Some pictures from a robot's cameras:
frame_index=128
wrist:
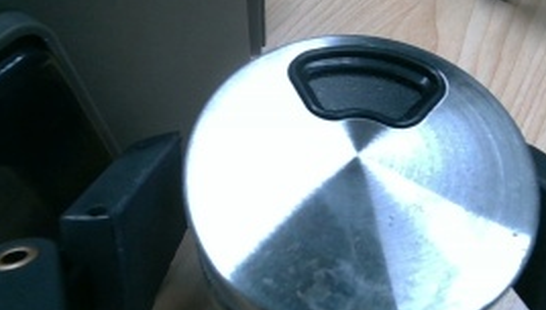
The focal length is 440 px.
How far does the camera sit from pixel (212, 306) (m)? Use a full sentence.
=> In camera coordinates, pixel (212, 306) has a depth of 0.178 meters.
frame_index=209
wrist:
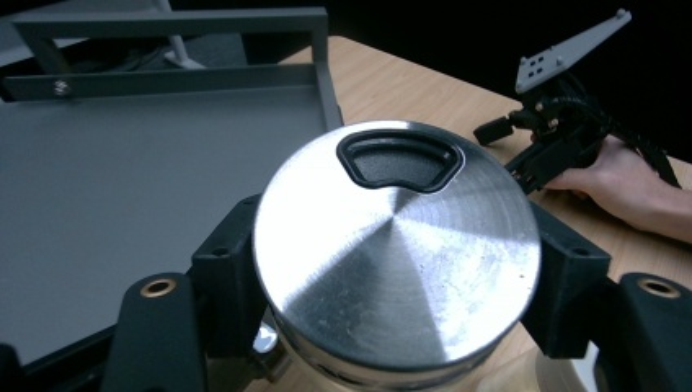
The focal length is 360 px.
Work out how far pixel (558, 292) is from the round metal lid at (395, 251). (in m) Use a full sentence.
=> From pixel (558, 292) to the round metal lid at (395, 251) it is 0.035 meters.
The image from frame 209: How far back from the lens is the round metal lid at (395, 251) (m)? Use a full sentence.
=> The distance from the camera to the round metal lid at (395, 251) is 0.072 meters.
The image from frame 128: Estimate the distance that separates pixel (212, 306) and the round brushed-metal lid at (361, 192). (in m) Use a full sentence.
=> Going straight from pixel (212, 306) to the round brushed-metal lid at (361, 192) covers 0.124 meters.
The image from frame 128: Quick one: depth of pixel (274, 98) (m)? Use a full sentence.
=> Pixel (274, 98) lies at roughly 0.084 meters from the camera.
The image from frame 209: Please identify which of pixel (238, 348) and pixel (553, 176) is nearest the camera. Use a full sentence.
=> Comparing how far pixel (238, 348) and pixel (553, 176) are from the camera, the nearer is pixel (238, 348).
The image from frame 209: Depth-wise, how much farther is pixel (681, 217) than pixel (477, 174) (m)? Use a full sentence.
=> From the viewpoint, pixel (681, 217) is farther than pixel (477, 174) by approximately 0.208 meters.
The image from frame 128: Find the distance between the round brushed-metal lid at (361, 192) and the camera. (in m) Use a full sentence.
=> Seen from the camera, the round brushed-metal lid at (361, 192) lies at a depth of 0.073 meters.
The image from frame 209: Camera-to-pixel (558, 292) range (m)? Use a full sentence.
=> Measured from the camera, pixel (558, 292) is 0.073 meters away.
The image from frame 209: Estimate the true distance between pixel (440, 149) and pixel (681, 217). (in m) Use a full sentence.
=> Pixel (440, 149) and pixel (681, 217) are 0.327 meters apart.
